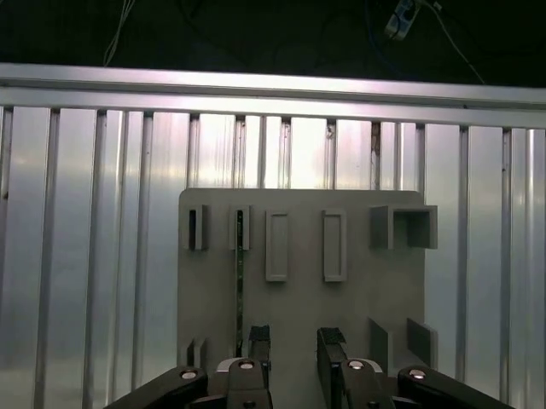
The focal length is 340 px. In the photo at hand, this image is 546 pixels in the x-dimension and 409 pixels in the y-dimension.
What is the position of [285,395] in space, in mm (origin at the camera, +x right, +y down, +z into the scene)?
(11, 155, 278)

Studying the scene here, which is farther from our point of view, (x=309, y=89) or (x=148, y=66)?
(x=148, y=66)

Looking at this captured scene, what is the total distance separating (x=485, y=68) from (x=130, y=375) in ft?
4.53

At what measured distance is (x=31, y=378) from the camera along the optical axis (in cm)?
27.9

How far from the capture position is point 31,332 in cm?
28.0

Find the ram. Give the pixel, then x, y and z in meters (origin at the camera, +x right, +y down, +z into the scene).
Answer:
[241, 271], at (-0.025, 0.051, 0.276)

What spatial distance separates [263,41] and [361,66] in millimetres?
342

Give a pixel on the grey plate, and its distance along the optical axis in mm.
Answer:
[303, 302], 280 mm

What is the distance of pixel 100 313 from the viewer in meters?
0.28

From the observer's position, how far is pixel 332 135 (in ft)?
0.98

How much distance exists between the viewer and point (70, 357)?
0.920ft

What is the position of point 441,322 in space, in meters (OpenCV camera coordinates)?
(0.147, 0.098, 0.291)

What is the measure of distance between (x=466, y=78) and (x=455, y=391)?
1.32 metres

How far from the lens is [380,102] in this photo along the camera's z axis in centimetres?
30.0

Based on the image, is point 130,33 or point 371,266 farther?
point 130,33

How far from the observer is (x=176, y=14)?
44.43 inches

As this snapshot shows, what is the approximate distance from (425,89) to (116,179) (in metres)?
0.28

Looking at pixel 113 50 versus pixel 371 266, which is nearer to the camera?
pixel 371 266

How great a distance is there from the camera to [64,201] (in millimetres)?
286
